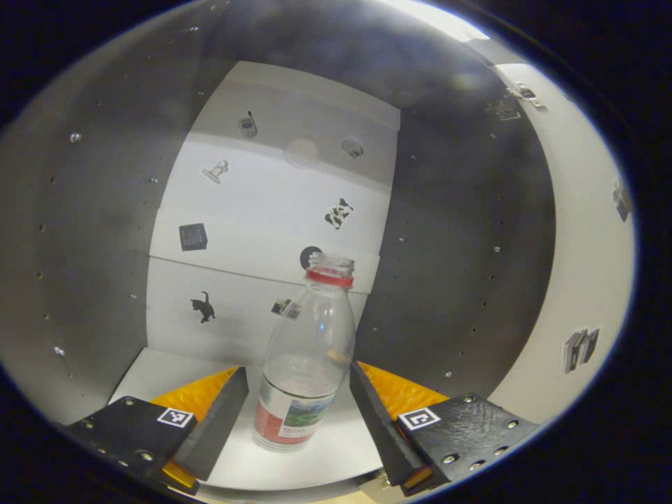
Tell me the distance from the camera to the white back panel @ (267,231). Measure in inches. Approximately 12.2 inches.
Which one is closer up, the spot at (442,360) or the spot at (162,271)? The spot at (442,360).
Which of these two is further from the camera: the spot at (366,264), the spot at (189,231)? The spot at (366,264).
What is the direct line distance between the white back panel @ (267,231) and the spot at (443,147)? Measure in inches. Approximately 12.2 inches.
